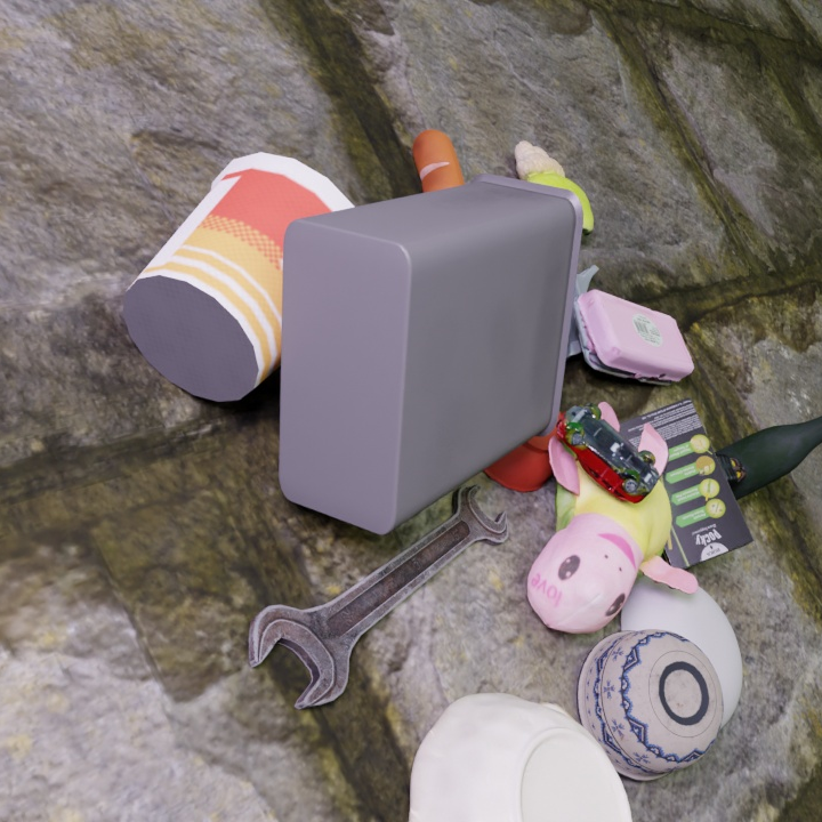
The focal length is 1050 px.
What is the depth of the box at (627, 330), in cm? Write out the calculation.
Opposite edges: (575, 321), (694, 364)
Real span ≈ 12.7 cm
Apparent span = √((694 - 575)² + (364 - 321)²) = 127 px
Distance = focal length · real span / apparent span = 1050 · 12.7 / 127 = 105.0 cm
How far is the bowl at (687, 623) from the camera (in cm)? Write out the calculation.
Opposite edges: (634, 584), (742, 684)
Real span ≈ 12.9 cm
Apparent span = √((742 - 634)² + (684 - 584)²) = 147 px
Distance = focal length · real span / apparent span = 1050 · 12.9 / 147 = 92.1 cm
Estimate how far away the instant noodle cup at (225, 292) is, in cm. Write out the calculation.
Opposite edges: (328, 178), (167, 380)
Real span ≈ 16.6 cm
Apparent span = √((328 - 167)² + (380 - 178)²) = 258 px
Distance = focal length · real span / apparent span = 1050 · 16.6 / 258 = 67.6 cm
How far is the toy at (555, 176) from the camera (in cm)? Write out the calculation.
Opposite edges: (514, 150), (594, 217)
Real span ≈ 11.0 cm
Apparent span = √((594 - 514)² + (217 - 150)²) = 104 px
Distance = focal length · real span / apparent span = 1050 · 11.0 / 104 = 111.1 cm
